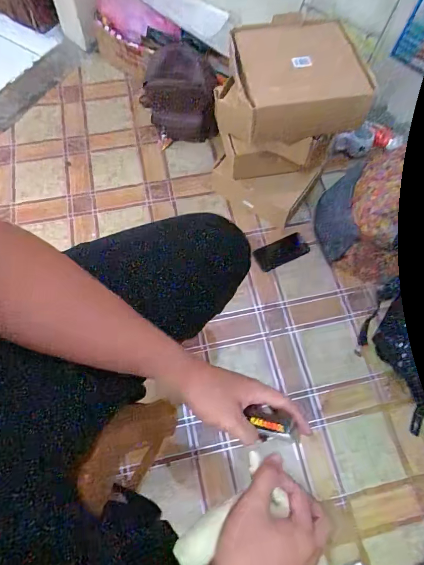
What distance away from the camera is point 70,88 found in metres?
1.357

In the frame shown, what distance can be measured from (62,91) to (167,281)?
1.194 meters

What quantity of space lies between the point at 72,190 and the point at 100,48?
54.3cm

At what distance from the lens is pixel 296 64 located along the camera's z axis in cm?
79.2

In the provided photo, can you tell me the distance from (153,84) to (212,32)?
27.8cm

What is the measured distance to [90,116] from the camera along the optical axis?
132.6 cm

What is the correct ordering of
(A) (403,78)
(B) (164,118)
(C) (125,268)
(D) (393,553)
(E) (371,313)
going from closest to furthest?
(C) (125,268) → (D) (393,553) → (E) (371,313) → (A) (403,78) → (B) (164,118)

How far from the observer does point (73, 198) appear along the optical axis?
44.46 inches

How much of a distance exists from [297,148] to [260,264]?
1.107 ft

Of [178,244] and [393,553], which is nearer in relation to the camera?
[178,244]

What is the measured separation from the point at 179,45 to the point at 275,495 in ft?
4.368

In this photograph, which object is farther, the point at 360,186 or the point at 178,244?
the point at 360,186

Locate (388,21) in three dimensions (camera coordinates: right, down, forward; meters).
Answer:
(0.455, -0.672, 0.945)

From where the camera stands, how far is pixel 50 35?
1.400m

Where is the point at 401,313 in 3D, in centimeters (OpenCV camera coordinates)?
(49.3, 8.1, 95.4)

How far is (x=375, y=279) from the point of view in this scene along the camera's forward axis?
99.3 centimetres

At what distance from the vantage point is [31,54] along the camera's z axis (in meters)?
1.459

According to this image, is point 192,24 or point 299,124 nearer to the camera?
point 299,124

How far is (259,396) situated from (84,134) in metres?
1.187

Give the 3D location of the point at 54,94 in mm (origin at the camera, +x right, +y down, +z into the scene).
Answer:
(-571, -685, 1334)

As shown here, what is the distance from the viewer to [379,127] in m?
1.167

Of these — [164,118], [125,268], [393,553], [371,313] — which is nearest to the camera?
[125,268]

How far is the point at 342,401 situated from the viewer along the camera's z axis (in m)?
0.918
